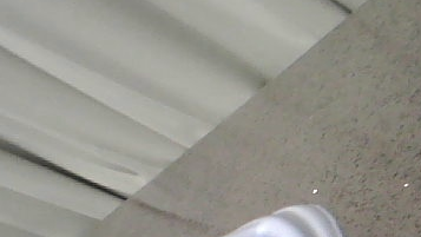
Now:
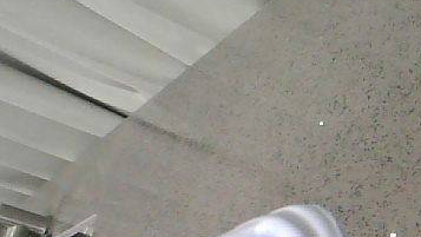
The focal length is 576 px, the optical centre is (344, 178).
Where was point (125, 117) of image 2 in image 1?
[125, 199]
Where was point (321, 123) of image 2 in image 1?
[314, 191]
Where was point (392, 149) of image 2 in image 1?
[380, 209]
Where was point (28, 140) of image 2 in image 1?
[28, 227]
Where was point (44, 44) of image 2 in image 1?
[51, 133]
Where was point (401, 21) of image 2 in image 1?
[382, 99]
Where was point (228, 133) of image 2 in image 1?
[227, 207]
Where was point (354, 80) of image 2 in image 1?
[343, 152]
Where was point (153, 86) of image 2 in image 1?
[153, 169]
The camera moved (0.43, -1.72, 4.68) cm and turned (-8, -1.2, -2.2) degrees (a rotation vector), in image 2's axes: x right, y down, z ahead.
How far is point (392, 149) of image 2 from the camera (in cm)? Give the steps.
Match in image 1: (380, 209)
Lens distortion: small
Corrected for the turn = (380, 209) rotated by (8, 1.2, 2.2) degrees = (393, 130)
Disparity in y = 130 - 149 = -19 px
Pixels from centre = 130 - 178 = -48 px
Depth = (focal length * move down - pixels from centre * move ahead) / disparity = (576 * (-1.72) - (-48) * 4.68) / (-19) = (-990.72 - (-224.64)) / (-19) = -766.08 / (-19) = 40.3 cm
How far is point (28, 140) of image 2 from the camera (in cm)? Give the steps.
Match in image 1: (28, 227)
Lens distortion: too large to triangulate
Depth ~ 113.5 cm
